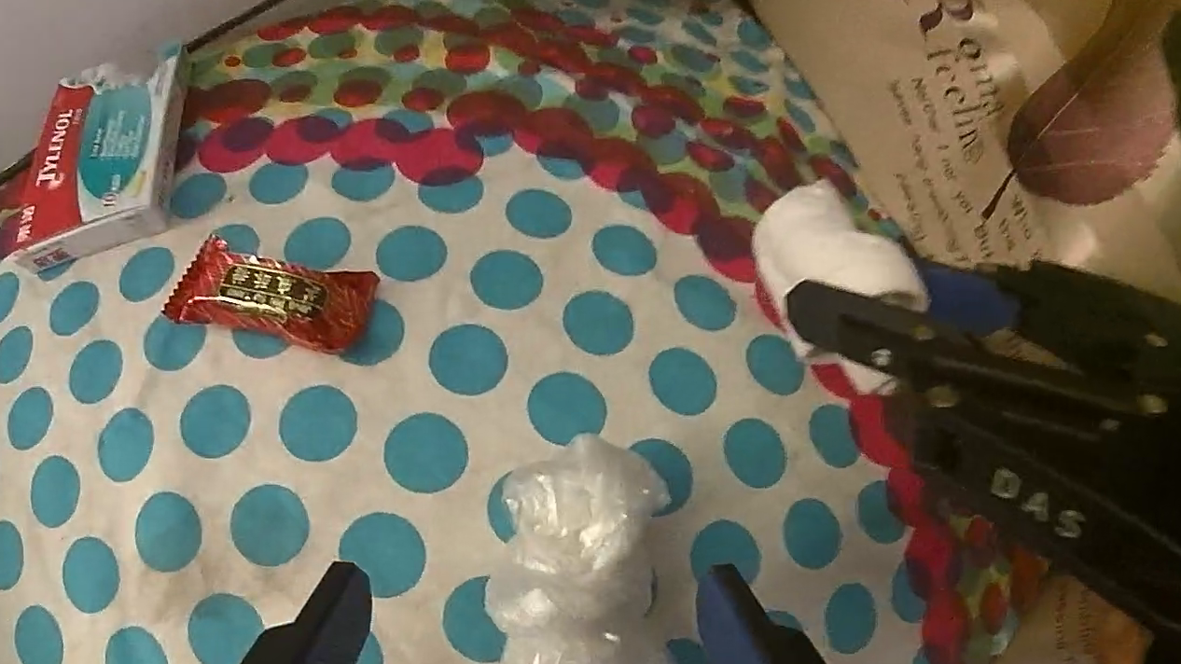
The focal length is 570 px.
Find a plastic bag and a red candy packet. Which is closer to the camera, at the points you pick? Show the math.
Plastic bag: at (575, 585), depth ≈ 13.1 cm
Red candy packet: at (320, 311), depth ≈ 16.0 cm
Compare the depths: 13.1 < 16.0
Closer: plastic bag
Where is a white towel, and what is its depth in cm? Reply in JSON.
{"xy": [808, 235], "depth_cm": 14.9}
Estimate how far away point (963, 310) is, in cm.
13.2
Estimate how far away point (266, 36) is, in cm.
22.5
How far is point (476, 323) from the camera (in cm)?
18.1
